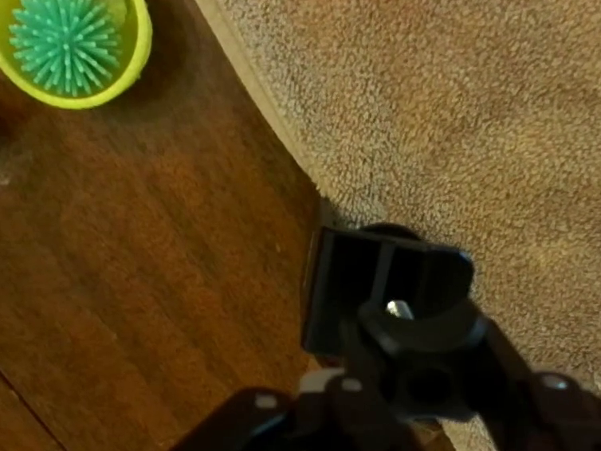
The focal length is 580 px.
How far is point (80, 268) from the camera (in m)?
0.268
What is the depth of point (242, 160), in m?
0.253
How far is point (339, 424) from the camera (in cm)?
10.9
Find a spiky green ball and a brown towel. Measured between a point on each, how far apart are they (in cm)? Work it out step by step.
Spiky green ball: at (66, 37), depth ≈ 21.0 cm
Brown towel: at (572, 127), depth ≈ 24.1 cm
Gap in the image plane ≈ 19.7 cm
Depth gap = 24.1 - 21.0 = 3.1 cm
Straight-line distance = √(gap in the image plane² + depth gap²) = √(19.7² + 3.1²) = 19.9 cm
